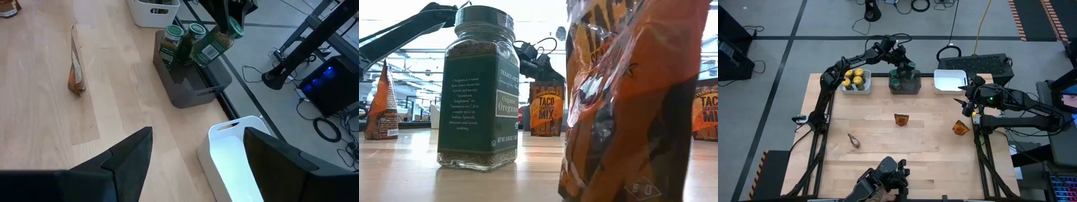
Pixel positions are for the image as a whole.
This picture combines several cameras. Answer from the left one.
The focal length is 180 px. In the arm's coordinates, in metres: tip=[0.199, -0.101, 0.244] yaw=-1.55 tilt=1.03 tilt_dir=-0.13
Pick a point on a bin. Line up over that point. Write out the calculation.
Bin: at (178, 91)
Going straight down, the gripper lands at: (148, 201)
Offset right in the image ≈ 0.037 m
Offset up in the image ≈ 0.209 m
Image right, in the arm's axes = (cos(yaw), sin(yaw)) = (cos(-1.55), sin(-1.55)) = (0.021, -1.000)
Image up, in the arm's axes = (-sin(yaw), cos(yaw)) = (1.000, 0.021)
Move = offset right * image right + offset up * image up = 0.037 * (0.021, -1.000) + 0.209 * (1.000, 0.021) = (0.210, -0.033) m
New position = tip + move = (0.199, -0.101) + (0.210, -0.033) = (0.409, -0.134) m
Distance to move = sqrt(0.210^2 + (-0.033)^2) = 0.213 m
Lined up before the move (within 0.02 m)? 0.213 >= 0.02, so no
